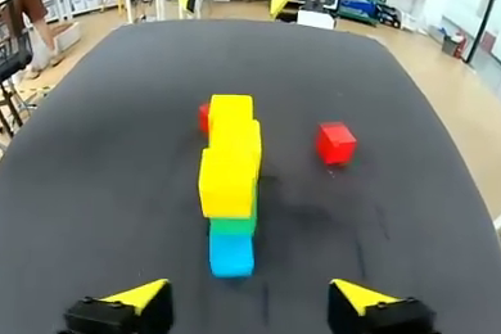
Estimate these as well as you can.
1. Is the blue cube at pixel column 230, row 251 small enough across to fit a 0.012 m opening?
nope
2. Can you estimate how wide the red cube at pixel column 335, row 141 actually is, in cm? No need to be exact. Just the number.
4
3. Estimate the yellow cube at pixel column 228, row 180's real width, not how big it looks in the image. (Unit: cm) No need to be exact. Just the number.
3
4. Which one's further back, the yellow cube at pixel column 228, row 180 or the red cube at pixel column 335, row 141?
red cube
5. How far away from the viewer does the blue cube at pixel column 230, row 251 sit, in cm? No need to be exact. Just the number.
19
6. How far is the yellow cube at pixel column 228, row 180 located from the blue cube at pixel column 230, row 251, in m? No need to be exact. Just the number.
0.06
